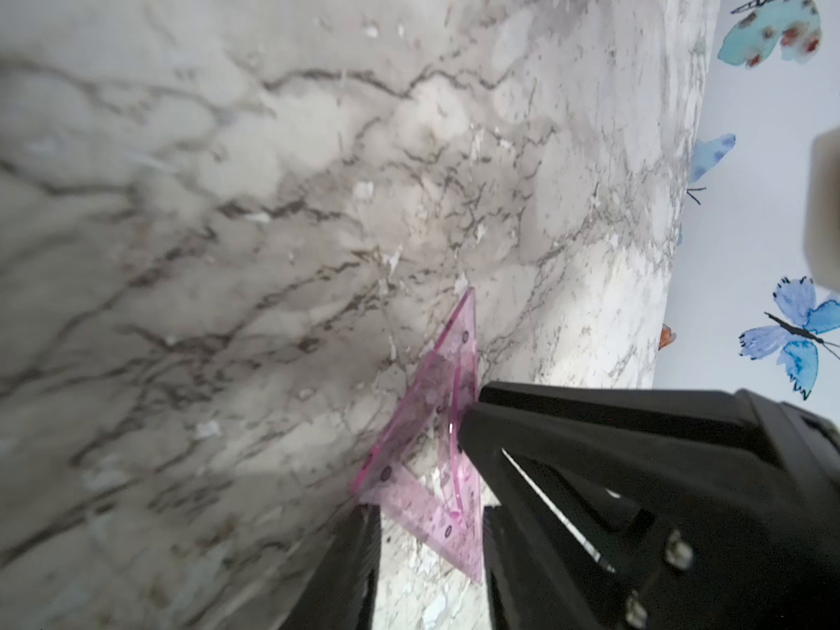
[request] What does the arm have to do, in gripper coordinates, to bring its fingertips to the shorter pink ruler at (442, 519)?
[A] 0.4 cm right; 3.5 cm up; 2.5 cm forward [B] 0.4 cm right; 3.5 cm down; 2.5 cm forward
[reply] B
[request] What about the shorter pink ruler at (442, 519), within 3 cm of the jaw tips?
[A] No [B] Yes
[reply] A
